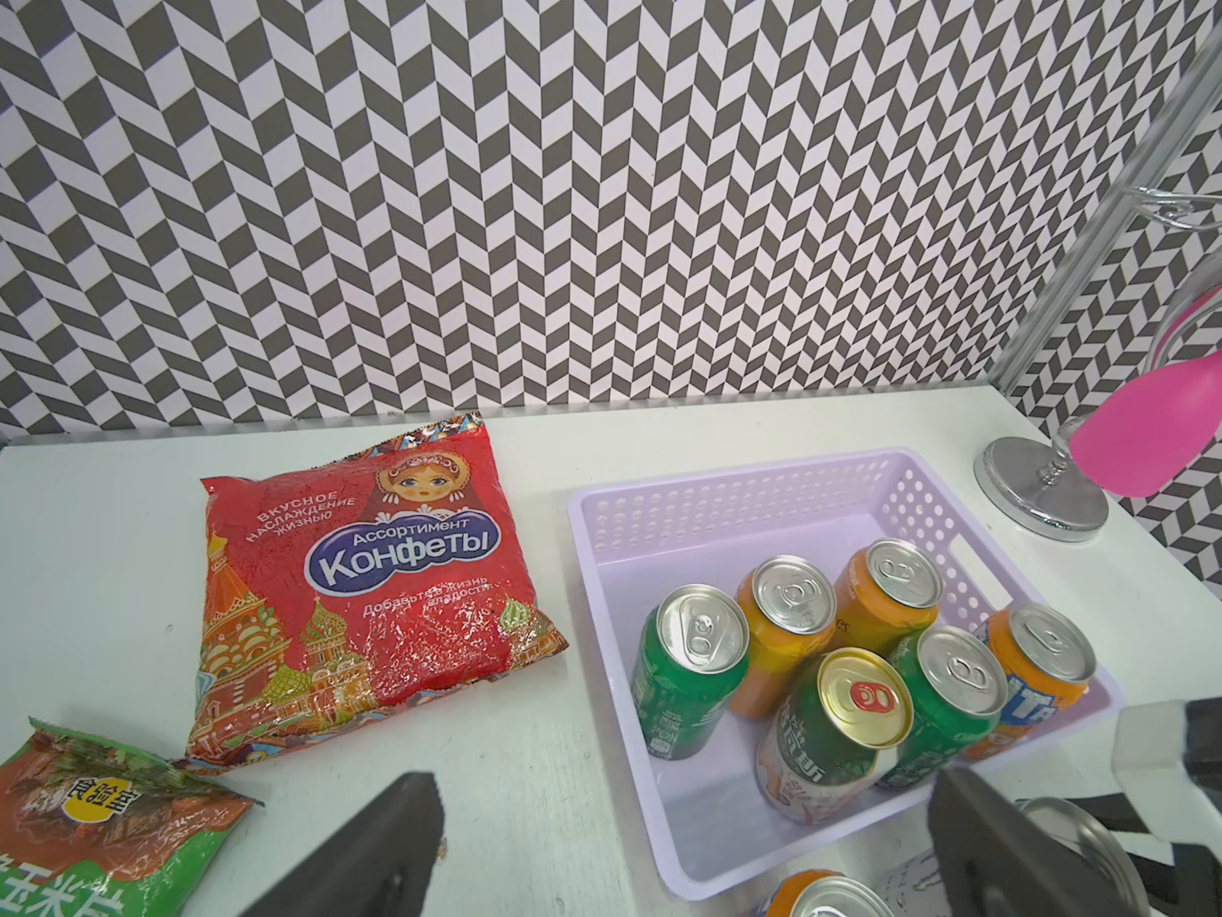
The length of the gold-topped can at pixel [842, 720] is about 11cm.
Between the corner orange can at pixel [1036, 641] and the gold-topped can at pixel [842, 720], the one lying at greater depth is the corner orange can.
